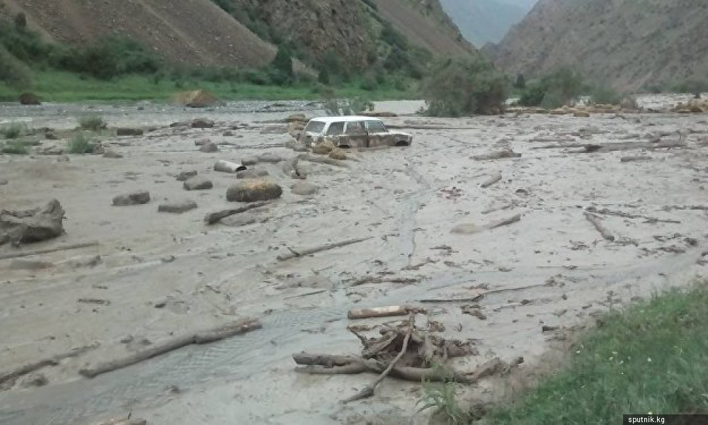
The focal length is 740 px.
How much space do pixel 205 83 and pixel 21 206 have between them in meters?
45.4

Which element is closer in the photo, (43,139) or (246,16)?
(43,139)

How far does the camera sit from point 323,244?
33.7 ft

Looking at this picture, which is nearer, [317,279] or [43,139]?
[317,279]

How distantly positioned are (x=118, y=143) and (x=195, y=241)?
13973 millimetres

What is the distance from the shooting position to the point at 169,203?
39.8 ft

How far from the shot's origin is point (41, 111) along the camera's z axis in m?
34.7

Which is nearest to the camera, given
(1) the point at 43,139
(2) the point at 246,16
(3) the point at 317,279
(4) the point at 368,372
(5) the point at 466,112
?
(4) the point at 368,372

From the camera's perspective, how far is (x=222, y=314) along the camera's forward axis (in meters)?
7.50

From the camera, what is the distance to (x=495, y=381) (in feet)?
18.4

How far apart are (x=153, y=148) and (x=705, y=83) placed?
70762 millimetres

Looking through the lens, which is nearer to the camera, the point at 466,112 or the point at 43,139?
the point at 43,139

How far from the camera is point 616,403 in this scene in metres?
4.07

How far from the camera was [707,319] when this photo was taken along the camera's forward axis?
5184 millimetres

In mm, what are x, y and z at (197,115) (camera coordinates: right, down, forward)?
(-7859, -4865, 37375)

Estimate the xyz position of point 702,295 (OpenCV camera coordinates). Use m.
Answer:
(2.81, 0.67, 5.99)

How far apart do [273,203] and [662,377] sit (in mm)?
9357

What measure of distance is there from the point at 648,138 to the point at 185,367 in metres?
20.5

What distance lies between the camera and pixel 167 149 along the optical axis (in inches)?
842

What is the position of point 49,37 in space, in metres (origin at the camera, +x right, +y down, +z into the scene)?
(-21.82, -12.55, 53.16)

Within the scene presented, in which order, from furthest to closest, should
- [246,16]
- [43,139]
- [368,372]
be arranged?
[246,16]
[43,139]
[368,372]

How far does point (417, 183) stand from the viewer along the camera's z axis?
16.0 m

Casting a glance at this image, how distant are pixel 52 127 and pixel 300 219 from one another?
19.6m
